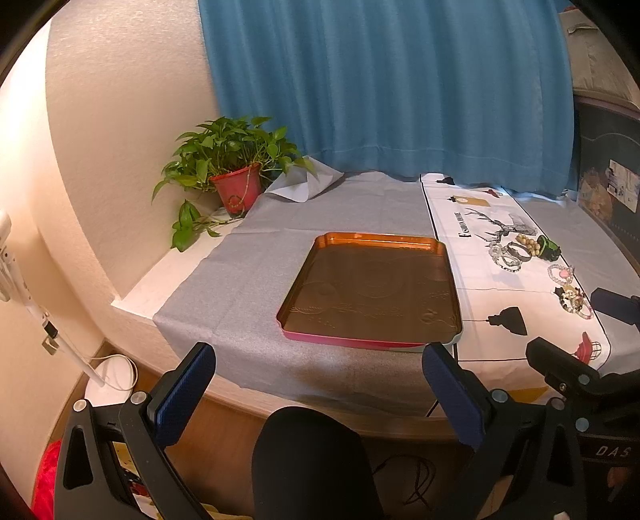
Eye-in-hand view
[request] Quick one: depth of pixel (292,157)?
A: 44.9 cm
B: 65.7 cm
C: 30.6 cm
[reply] B
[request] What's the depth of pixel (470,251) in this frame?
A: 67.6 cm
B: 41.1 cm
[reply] B
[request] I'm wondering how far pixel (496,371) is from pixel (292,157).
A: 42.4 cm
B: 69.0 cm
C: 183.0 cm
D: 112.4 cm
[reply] B
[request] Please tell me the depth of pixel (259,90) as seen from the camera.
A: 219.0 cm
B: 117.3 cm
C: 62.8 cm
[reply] C
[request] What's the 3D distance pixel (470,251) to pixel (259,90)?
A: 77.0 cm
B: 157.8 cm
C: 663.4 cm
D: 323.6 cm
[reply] A
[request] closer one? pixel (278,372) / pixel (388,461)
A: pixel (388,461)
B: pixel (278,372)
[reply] B
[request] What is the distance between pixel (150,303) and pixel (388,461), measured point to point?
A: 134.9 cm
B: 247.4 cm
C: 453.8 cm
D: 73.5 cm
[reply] D
